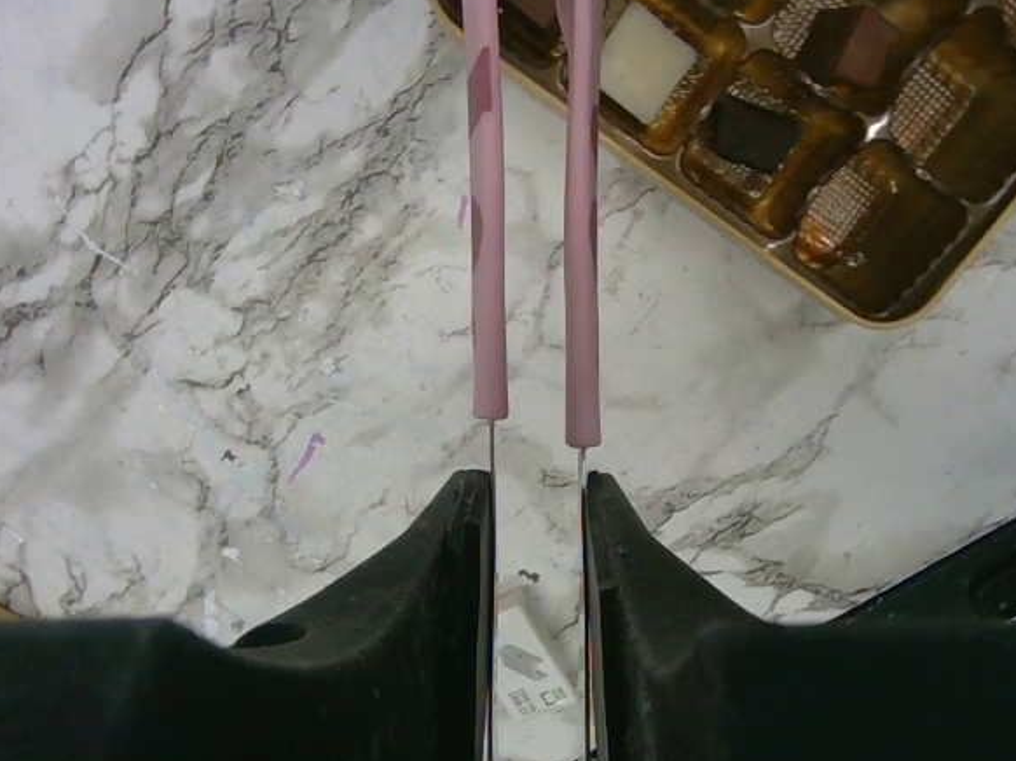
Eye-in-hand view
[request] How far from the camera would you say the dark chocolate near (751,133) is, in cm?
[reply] ~24.2 centimeters
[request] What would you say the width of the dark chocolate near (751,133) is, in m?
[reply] ~0.018 meters
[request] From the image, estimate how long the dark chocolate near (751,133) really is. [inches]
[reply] ~1.1 inches
